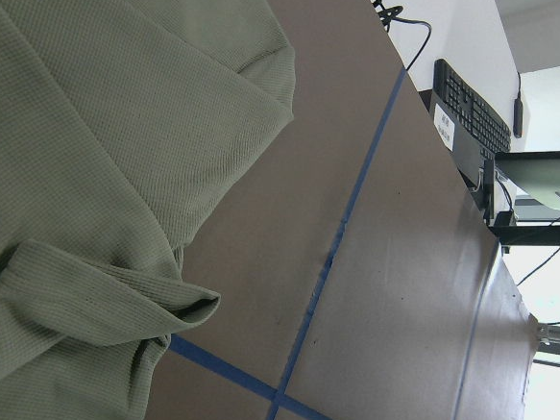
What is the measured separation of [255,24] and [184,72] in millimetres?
87

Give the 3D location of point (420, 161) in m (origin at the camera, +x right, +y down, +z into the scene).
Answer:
(0.179, -0.061, 0.574)

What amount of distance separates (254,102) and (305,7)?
0.423 feet

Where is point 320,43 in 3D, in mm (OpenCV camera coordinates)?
(37, -154, 417)

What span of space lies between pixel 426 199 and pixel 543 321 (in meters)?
0.685

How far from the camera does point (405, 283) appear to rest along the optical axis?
21.19 inches

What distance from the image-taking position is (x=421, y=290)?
1.870 ft

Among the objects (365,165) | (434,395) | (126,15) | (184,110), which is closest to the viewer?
(126,15)

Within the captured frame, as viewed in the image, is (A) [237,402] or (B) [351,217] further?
(B) [351,217]

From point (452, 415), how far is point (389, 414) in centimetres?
20.1

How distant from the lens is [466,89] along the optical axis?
93.2 centimetres

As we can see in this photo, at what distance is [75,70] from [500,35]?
1.204 m

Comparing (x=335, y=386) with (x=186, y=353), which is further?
(x=335, y=386)

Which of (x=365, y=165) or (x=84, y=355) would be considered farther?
(x=365, y=165)

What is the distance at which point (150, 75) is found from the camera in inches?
11.04

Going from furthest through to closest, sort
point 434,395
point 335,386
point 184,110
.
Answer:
1. point 434,395
2. point 335,386
3. point 184,110

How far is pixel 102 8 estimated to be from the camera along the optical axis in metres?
0.257

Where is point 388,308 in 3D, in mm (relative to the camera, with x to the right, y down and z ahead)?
(124, 112, 507)

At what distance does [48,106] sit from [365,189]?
0.322 m

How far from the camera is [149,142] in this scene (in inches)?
10.99

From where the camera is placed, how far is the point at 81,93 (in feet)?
0.808

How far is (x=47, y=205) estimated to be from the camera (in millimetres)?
229

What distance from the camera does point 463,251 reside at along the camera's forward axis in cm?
68.5
